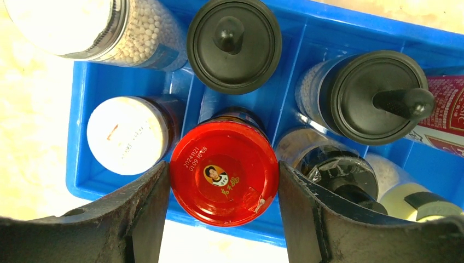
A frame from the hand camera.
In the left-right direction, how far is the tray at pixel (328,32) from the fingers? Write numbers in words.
eight centimetres right
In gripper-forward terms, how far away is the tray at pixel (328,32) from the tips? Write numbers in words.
eleven centimetres
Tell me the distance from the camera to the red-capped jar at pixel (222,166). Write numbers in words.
thirteen centimetres
